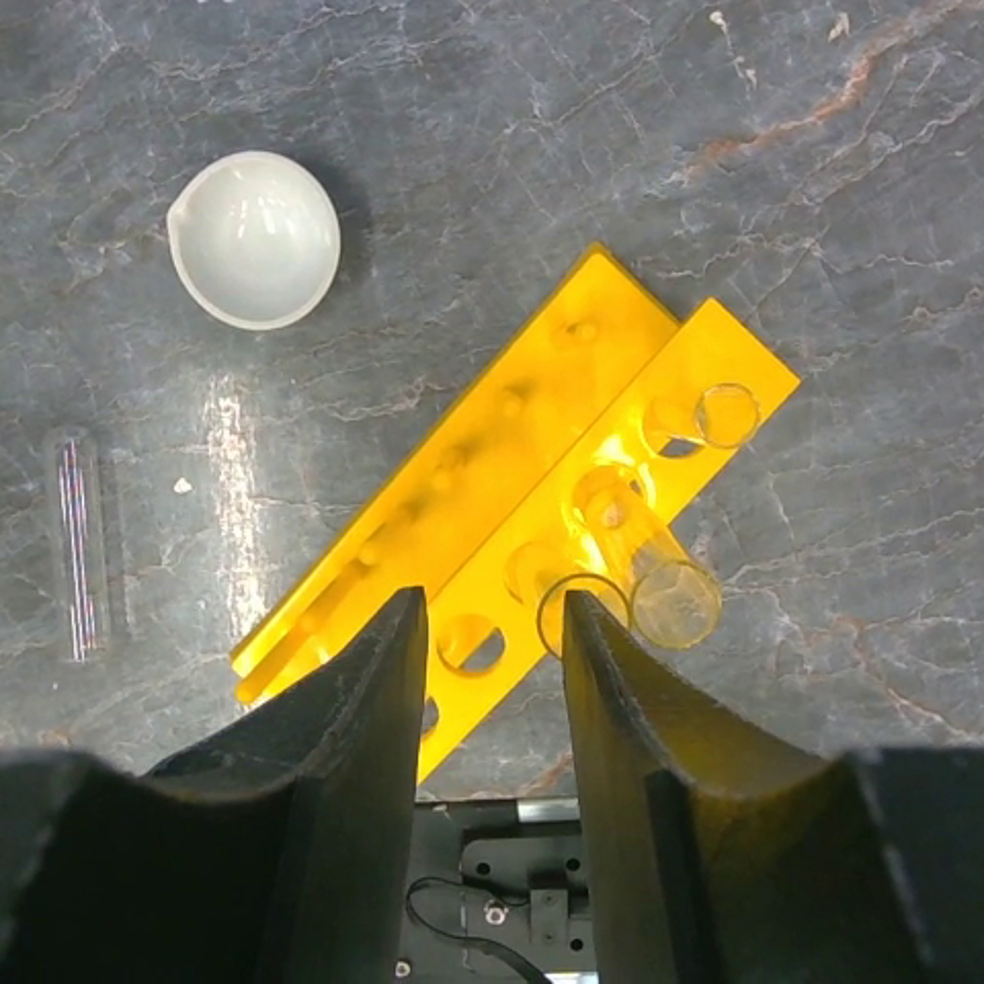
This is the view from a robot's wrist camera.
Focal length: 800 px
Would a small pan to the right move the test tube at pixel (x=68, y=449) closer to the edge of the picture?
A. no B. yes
B. yes
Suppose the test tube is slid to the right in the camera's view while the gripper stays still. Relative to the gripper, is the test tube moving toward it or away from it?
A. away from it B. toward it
B. toward it
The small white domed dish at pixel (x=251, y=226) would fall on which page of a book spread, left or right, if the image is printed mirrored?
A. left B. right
B. right
